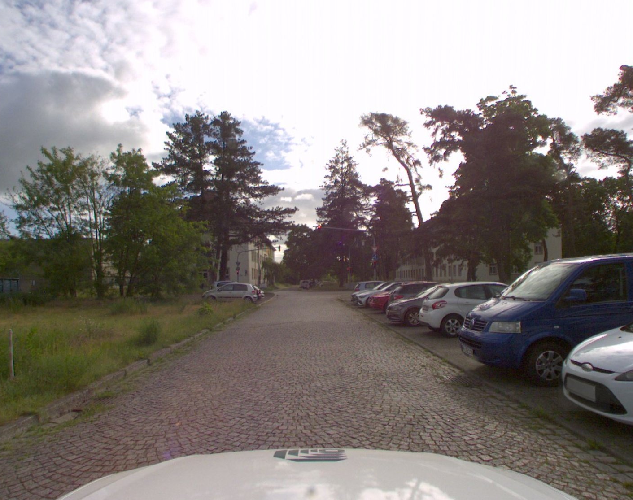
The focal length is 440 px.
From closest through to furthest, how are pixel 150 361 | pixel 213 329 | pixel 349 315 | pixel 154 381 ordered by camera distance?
pixel 154 381 < pixel 150 361 < pixel 213 329 < pixel 349 315

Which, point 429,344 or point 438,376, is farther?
point 429,344

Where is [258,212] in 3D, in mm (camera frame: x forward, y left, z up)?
(53935, 7259, 4443)

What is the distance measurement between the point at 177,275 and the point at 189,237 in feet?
8.14

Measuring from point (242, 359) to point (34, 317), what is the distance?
15143 millimetres

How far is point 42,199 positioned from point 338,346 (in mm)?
22727

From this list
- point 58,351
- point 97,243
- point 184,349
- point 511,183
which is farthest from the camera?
point 511,183

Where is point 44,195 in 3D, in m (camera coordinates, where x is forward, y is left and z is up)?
(27.92, 17.58, 3.42)

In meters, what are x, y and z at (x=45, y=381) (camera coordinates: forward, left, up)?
(6.20, 4.03, -1.93)

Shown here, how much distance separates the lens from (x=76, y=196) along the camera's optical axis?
93.9 ft

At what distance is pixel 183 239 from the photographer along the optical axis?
27386 mm

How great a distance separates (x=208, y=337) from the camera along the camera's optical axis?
1249 centimetres

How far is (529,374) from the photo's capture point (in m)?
6.43

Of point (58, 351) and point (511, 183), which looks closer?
point (58, 351)

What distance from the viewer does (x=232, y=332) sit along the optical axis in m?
13.3

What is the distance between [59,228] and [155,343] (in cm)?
2255

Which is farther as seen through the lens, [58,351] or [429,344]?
[429,344]

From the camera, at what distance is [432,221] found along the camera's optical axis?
31557 mm

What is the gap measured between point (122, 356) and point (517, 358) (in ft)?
22.8

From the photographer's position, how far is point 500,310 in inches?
270

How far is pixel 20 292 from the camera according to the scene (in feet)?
79.3

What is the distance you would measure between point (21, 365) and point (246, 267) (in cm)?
7178

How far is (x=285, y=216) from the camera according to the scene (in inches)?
2074
